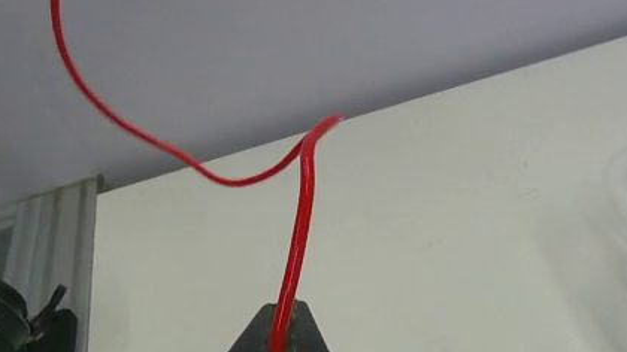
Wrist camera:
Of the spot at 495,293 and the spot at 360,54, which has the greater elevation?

the spot at 360,54

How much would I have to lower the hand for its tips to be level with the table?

about 24.7cm

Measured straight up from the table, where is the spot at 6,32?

about 17.8cm

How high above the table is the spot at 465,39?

about 3.8cm

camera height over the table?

about 36.3cm

